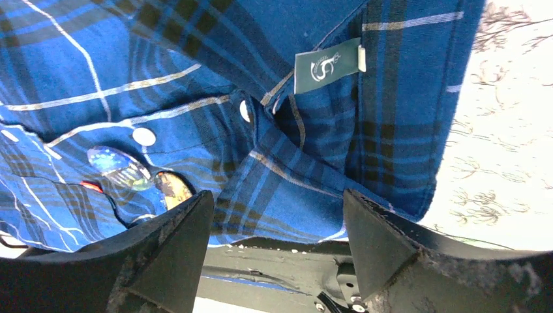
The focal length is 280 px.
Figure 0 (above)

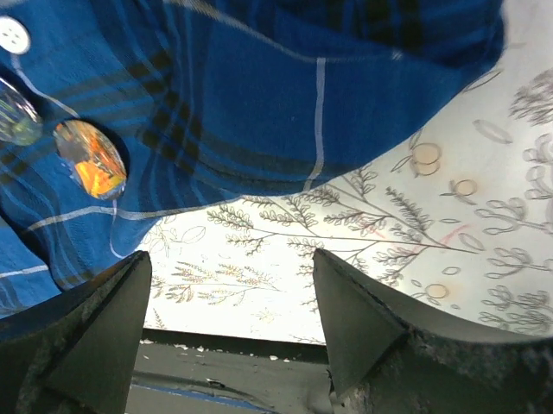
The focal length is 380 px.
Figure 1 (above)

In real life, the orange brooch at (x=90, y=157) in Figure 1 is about 0.041 metres long.
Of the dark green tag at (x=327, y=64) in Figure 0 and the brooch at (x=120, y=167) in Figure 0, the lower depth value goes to the dark green tag.
